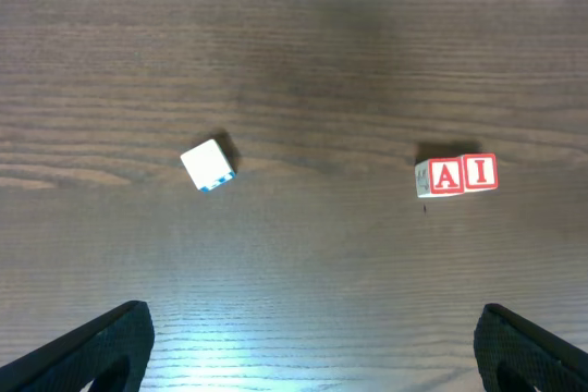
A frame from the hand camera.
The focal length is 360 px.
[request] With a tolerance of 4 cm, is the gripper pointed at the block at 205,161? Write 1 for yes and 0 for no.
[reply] 0
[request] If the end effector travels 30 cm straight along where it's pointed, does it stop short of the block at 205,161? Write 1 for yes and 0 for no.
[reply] 0
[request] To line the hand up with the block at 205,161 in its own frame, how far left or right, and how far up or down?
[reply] 8.2 cm to the left and 2.5 cm down
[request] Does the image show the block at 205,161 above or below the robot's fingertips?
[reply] above
